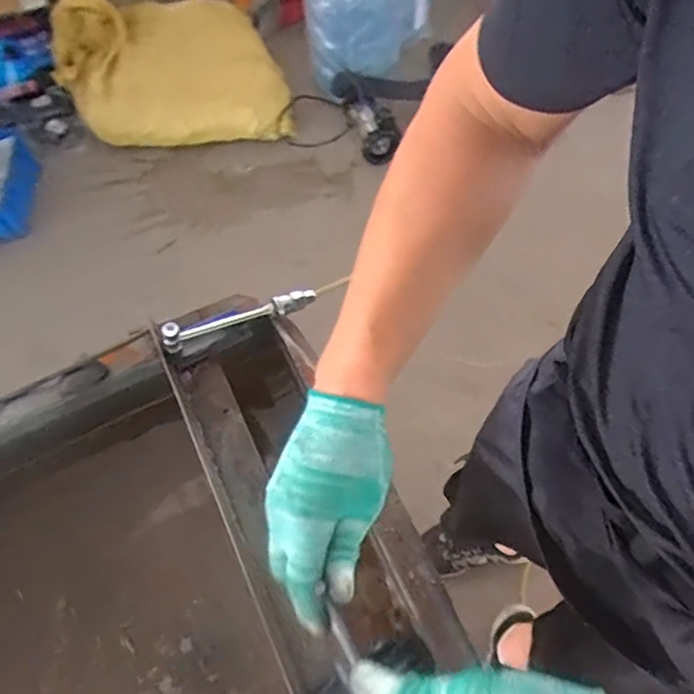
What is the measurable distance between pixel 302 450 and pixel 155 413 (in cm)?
39.7

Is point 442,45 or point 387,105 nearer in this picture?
point 387,105

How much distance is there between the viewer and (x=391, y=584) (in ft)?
1.960

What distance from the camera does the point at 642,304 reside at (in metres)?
0.308

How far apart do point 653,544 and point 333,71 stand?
1598mm

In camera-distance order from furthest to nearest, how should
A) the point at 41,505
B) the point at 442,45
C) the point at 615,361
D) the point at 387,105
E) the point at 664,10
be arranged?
the point at 442,45 > the point at 387,105 > the point at 41,505 > the point at 615,361 > the point at 664,10

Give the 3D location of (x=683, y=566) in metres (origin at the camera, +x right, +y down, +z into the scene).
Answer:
(0.201, 0.131, 0.342)

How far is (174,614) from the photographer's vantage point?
695mm

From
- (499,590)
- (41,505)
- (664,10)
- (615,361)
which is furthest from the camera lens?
(499,590)

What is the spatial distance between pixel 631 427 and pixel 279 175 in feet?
4.830

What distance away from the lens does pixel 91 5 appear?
59.32 inches

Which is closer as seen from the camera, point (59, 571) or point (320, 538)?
point (320, 538)

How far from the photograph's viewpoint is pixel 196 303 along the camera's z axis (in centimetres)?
175.1

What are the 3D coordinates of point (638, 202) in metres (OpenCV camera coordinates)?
(0.139, -0.069, 0.276)

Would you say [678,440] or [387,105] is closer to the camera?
[678,440]

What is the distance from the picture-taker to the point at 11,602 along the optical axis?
2.239 feet

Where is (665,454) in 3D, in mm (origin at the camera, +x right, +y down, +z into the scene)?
(180, 61, 325)

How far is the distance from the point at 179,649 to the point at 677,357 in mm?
557

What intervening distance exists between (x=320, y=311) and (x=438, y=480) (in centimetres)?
81.1

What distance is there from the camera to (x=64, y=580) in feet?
2.281

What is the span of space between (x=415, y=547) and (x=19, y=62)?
5.656 feet

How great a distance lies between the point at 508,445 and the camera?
54.4cm

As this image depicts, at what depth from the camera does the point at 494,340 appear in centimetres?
137.8
